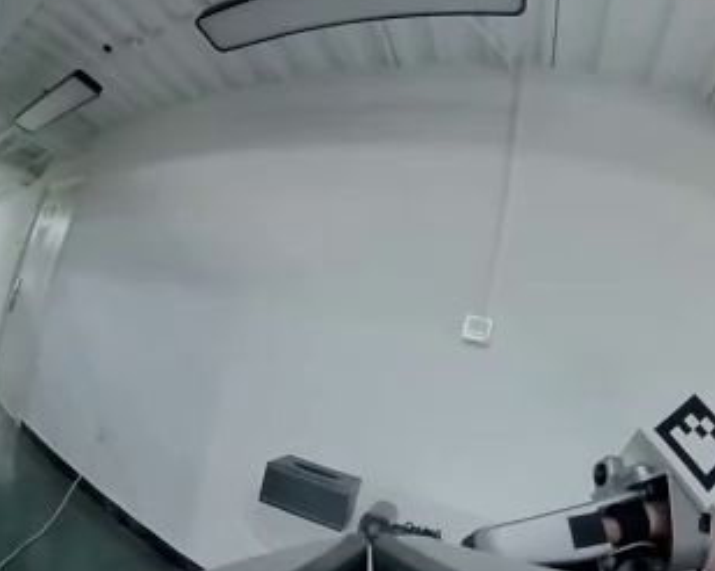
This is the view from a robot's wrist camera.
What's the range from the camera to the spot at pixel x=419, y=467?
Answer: 40.6 inches
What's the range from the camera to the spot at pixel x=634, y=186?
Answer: 44.4 inches
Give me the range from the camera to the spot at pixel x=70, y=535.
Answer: 43.7 inches
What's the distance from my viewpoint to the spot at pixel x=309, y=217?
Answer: 59.9 inches
